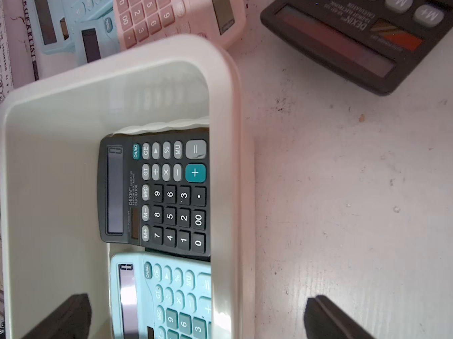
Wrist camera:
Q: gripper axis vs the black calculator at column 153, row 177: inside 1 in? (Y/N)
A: N
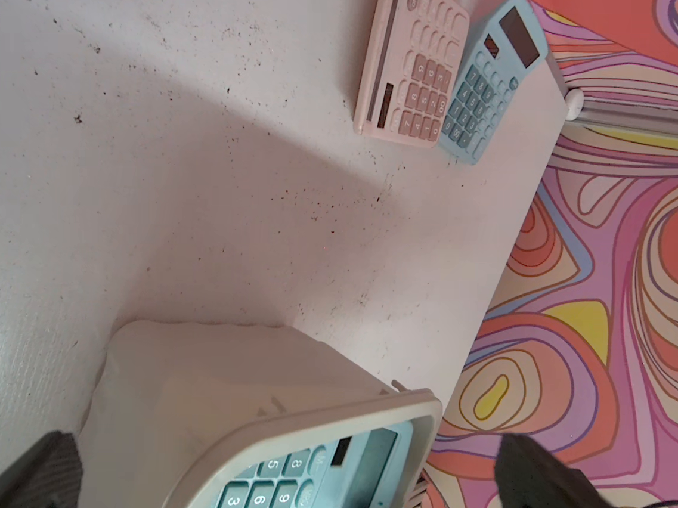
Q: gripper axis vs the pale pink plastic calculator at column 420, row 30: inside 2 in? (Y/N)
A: N
